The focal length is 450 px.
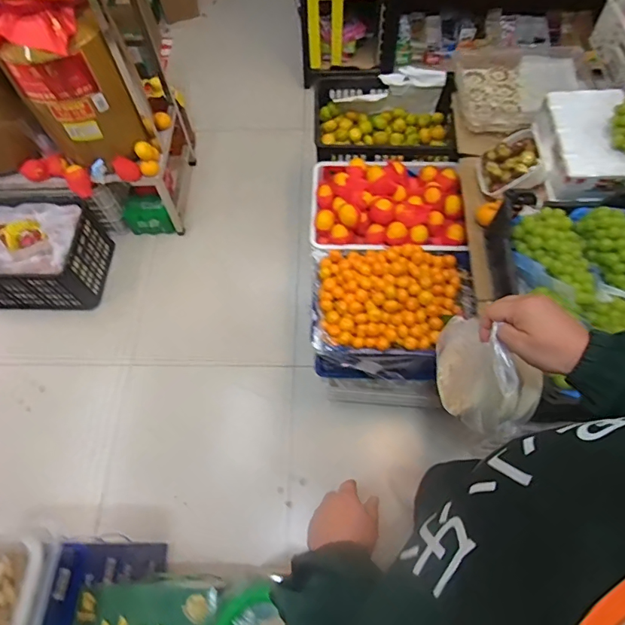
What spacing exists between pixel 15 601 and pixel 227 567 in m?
0.762

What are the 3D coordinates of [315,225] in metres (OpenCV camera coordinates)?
(0.008, -0.259, 1.337)

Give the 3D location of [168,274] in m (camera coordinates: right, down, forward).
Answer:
(-0.574, -0.151, 1.785)

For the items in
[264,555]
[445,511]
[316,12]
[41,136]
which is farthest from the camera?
[316,12]

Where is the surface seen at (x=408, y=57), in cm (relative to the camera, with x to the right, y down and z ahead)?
(43.7, -115.9, 203.9)

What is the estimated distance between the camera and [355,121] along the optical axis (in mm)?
1623

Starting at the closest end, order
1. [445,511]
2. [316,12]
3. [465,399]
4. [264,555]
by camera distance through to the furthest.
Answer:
[445,511], [465,399], [264,555], [316,12]

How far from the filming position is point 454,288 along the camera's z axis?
123.6cm

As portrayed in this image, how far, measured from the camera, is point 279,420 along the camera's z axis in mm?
1525

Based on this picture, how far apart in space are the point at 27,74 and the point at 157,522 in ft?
4.439

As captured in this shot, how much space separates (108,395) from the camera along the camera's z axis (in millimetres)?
1552

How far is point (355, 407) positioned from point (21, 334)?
49.24 inches

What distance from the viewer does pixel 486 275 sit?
1.162 metres

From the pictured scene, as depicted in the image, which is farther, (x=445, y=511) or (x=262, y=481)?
(x=262, y=481)

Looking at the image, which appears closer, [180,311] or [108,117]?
[108,117]

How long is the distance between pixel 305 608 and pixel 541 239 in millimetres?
893

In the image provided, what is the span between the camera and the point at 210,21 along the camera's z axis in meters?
2.440

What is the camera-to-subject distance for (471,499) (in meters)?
0.350

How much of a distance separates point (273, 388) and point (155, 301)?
59.1 cm

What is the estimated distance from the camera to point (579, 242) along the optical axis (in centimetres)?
102.9

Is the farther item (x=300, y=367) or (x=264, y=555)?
(x=300, y=367)

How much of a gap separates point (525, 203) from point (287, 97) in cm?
163.9

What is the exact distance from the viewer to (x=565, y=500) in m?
0.307
